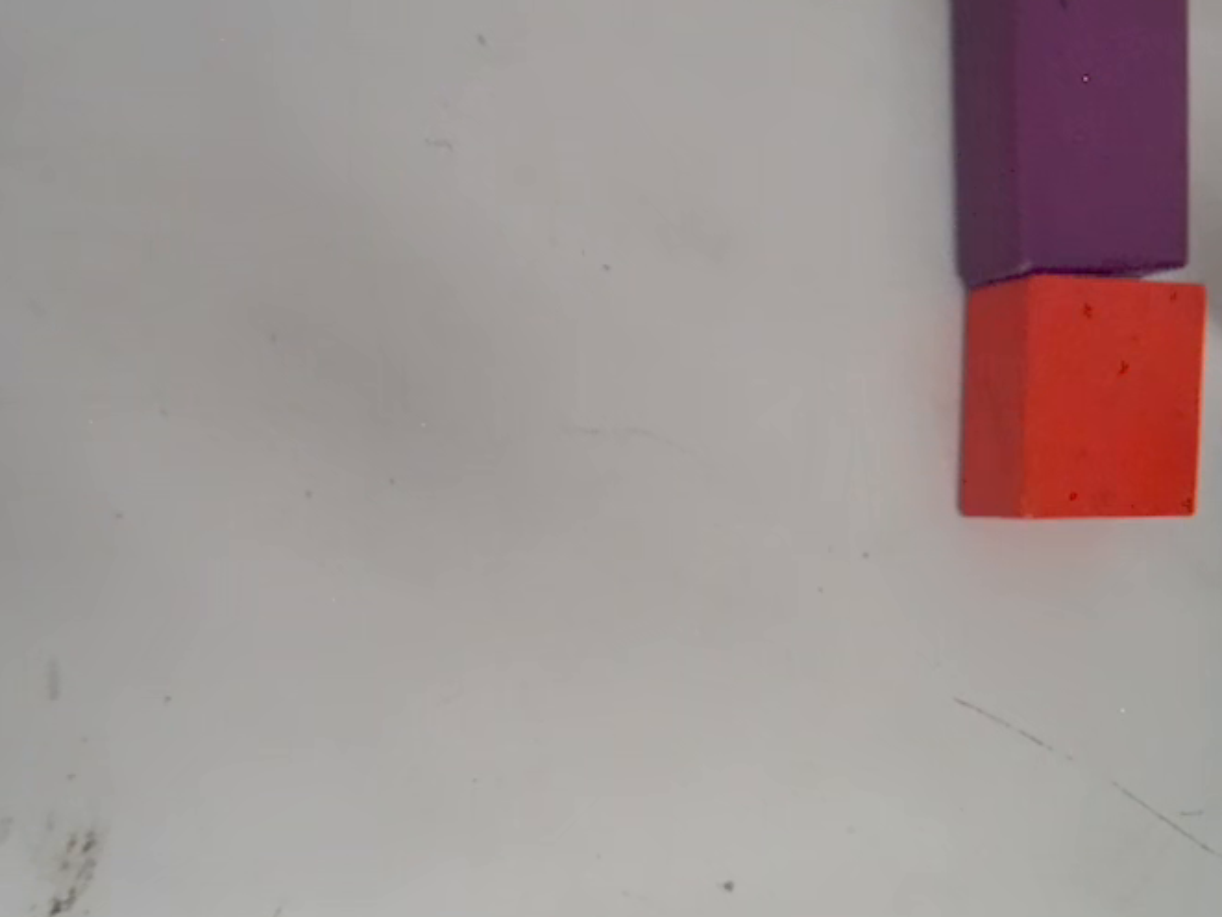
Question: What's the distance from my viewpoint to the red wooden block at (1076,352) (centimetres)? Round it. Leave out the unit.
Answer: 16

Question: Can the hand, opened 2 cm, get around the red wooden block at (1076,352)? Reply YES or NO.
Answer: NO

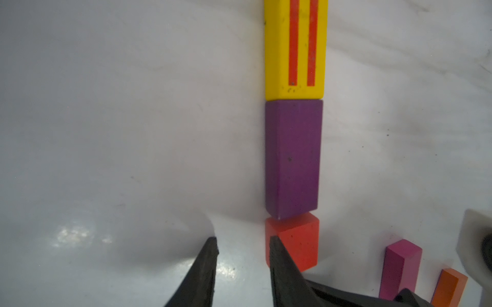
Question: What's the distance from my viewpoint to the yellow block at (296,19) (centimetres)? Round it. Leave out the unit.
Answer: 8

